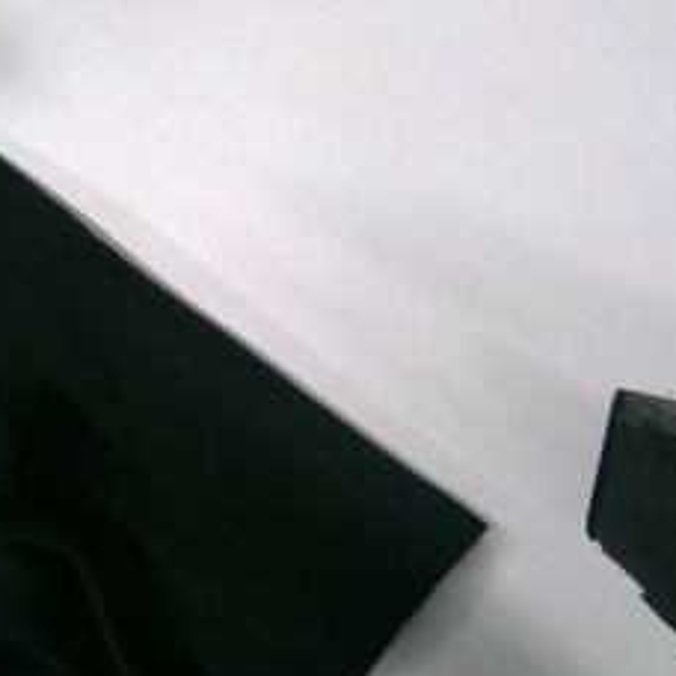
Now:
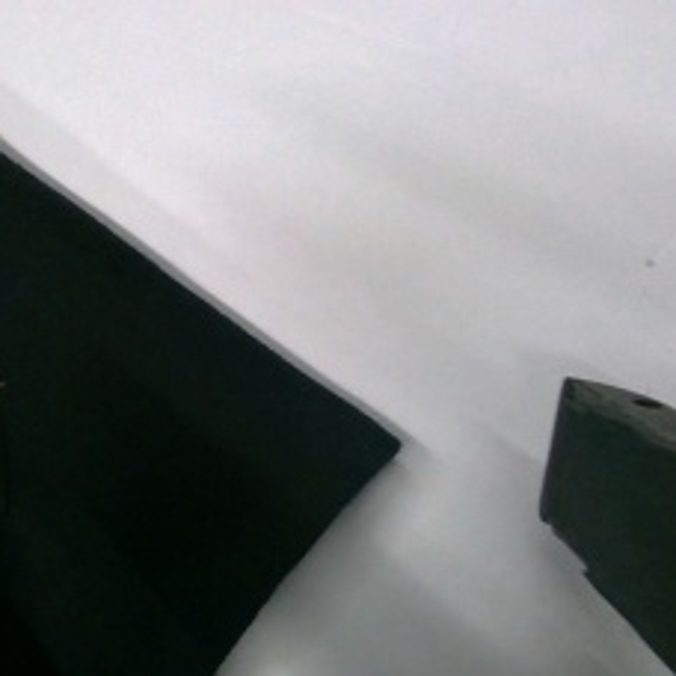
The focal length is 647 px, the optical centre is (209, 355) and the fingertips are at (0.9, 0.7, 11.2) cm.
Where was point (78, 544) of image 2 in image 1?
[234, 597]
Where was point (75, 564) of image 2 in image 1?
[233, 613]
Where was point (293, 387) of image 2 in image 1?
[399, 479]
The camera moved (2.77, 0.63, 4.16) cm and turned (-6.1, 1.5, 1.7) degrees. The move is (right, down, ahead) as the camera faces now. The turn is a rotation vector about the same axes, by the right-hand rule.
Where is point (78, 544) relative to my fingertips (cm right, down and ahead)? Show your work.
Match in image 1: (234, 597)
Lens distortion: small
Corrected for the turn = (234, 597) rotated by (6.1, -1.5, -1.7) degrees = (222, 521)
Disparity in x = 222 - 78 = 144 px
Pixels from centre = 222 - 209 = 13 px
Depth = (focal length * move right - pixels from centre * move ahead) / disparity = (647 * 2.77 - 13 * 4.16) / 144 = (1792.19 - 54.08) / 144 = 1738.11 / 144 = 12.1 cm
Right of the camera = (x - centre x) * depth / focal length = (78 - 209) * 12.1 / 647 = -2.4 cm
Down from the camera = (y - centre y) * depth / focal length = (544 - 355) * 12.1 / 647 = 3.5 cm
From the fingertips = (right, down, depth) - fingertips = (-2.4, 3.5, 12.1) - (0.9, 0.7, 11.2) = (-3.3, 2.8, 0.9) cm
Would closing now pinch that exact spot? no
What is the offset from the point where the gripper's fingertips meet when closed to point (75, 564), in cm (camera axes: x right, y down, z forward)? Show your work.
Match in image 1: (233, 613)
Lens distortion: small
Corrected for the turn = (233, 613) rotated by (6.1, -1.5, -1.7) degrees = (222, 535)
Disparity in x = 222 - 75 = 147 px
Pixels from centre = 222 - 209 = 13 px
Depth = (focal length * move right - pixels from centre * move ahead) / disparity = (647 * 2.77 - 13 * 4.16) / 147 = (1792.19 - 54.08) / 147 = 1738.11 / 147 = 11.8 cm
Right of the camera = (x - centre x) * depth / focal length = (75 - 209) * 11.8 / 647 = -2.4 cm
Down from the camera = (y - centre y) * depth / focal length = (564 - 355) * 11.8 / 647 = 3.8 cm
From the fingertips = (right, down, depth) - fingertips = (-2.4, 3.8, 11.8) - (0.9, 0.7, 11.2) = (-3.3, 3.1, 0.6) cm
Would closing now pinch that exact spot? no
